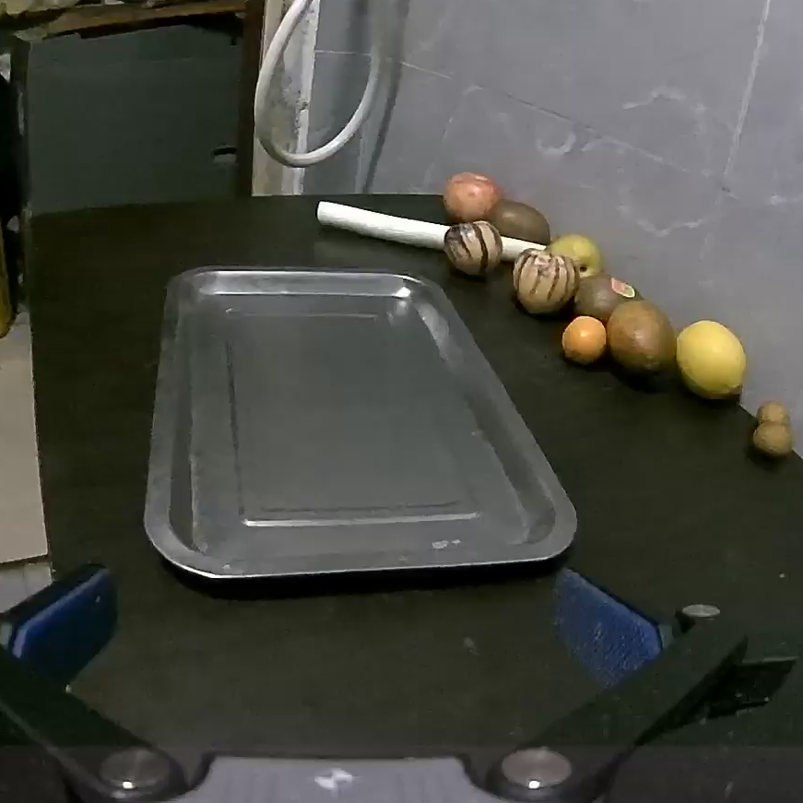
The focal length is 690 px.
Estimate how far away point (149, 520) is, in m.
0.29
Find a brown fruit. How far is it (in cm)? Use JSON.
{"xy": [641, 342], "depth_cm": 45.1}
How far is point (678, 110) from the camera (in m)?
0.48
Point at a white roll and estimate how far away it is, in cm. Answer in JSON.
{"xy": [385, 222], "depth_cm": 62.7}
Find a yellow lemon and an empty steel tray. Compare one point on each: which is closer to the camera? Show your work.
Yellow lemon: at (710, 360), depth ≈ 44.0 cm
Empty steel tray: at (358, 420), depth ≈ 40.0 cm
Comparison: 40.0 < 44.0
Closer to the camera: empty steel tray
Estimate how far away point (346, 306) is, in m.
0.51
